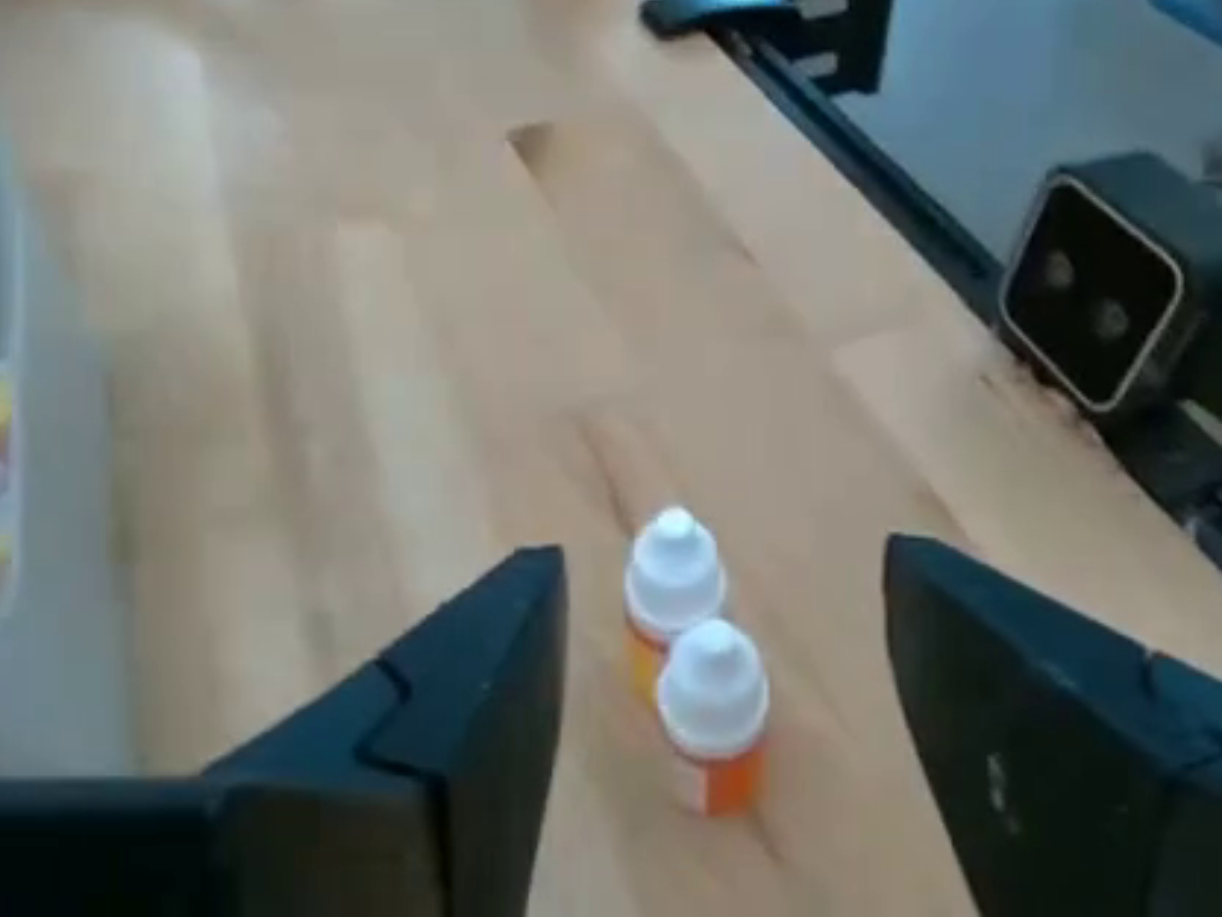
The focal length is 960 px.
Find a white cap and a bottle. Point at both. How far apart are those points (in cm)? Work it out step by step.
White cap: pixel (677, 580), depth ≈ 15.5 cm
Bottle: pixel (712, 686), depth ≈ 14.2 cm
Gap in the image plane ≈ 1.4 cm
Depth gap = 15.5 - 14.2 = 1.3 cm
Distance = sqrt(gap in the image plane^2 + depth gap^2) = sqrt(1.4^2 + 1.3^2) = 1.9 cm
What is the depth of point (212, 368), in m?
0.25
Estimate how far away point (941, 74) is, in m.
1.81
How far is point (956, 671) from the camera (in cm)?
8.6
